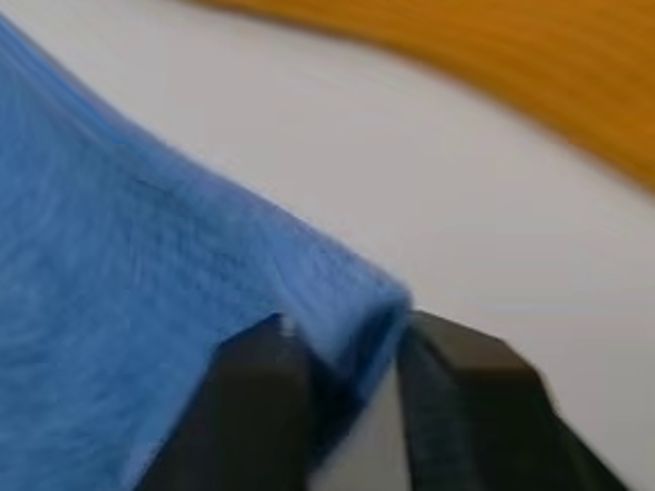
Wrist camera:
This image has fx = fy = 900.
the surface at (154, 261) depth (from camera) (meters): 0.125
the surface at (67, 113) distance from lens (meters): 0.143
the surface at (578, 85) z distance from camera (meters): 0.152
